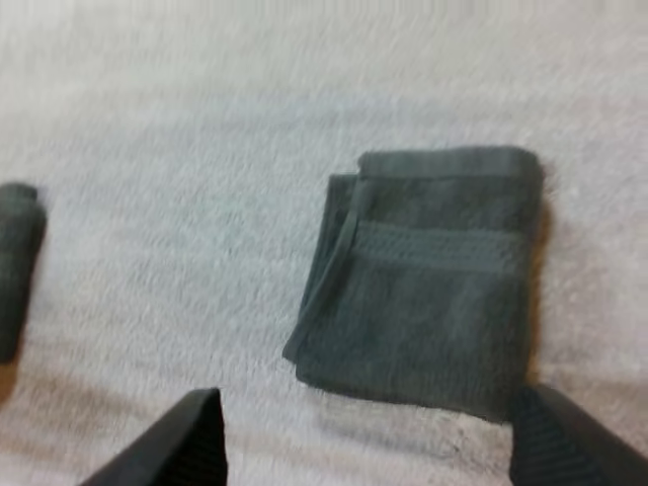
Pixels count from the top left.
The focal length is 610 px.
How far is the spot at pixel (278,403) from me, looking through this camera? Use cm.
~40.8 centimeters
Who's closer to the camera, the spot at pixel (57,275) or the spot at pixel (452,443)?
The spot at pixel (452,443)
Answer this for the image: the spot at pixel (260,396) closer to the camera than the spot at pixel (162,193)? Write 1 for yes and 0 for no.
1
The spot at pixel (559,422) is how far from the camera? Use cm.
~9.6 centimeters
